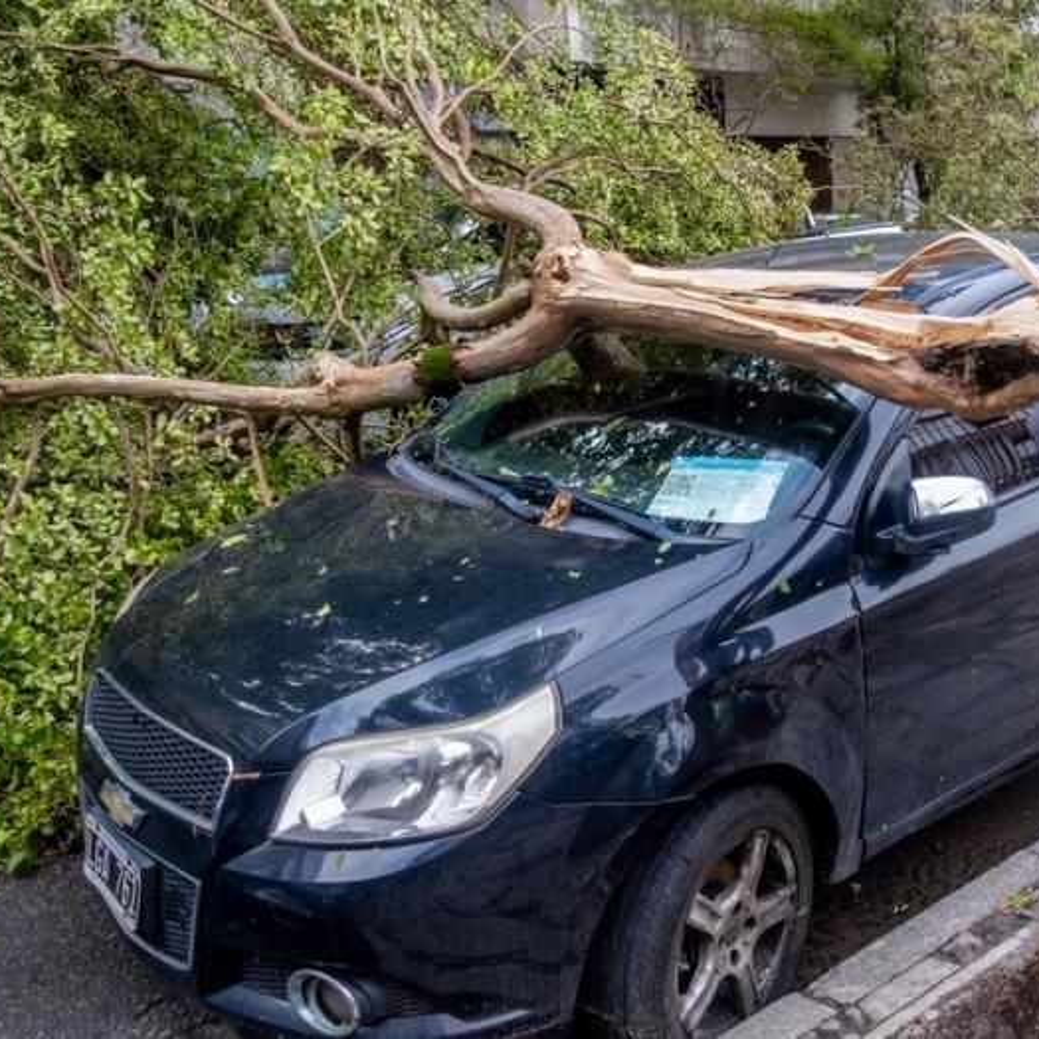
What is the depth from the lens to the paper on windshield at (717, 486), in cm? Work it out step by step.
Edges: (657, 488), (778, 493)
Physical size parallel to the image plane ≈ 30.8 cm
Size in pixels = √((778 - 657)² + (493 - 488)²) = 121 px
Focal length ≈ 1370 px
Depth = focal length · physical size / size in pixels = 1370 · 30.8 / 121 = 348.7 cm
